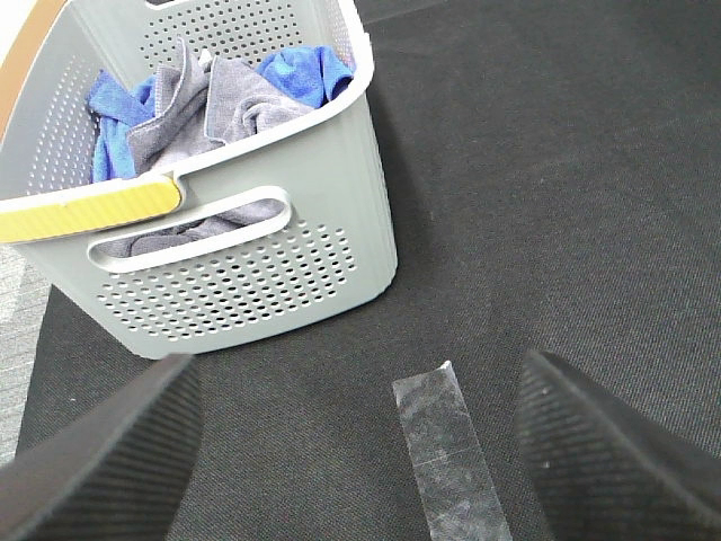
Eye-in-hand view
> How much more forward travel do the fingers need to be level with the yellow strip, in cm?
18.4
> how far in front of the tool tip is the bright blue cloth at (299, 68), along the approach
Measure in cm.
43.6
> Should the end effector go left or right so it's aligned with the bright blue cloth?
left
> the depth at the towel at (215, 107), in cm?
46.4
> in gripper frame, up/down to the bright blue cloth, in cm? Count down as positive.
-4.3
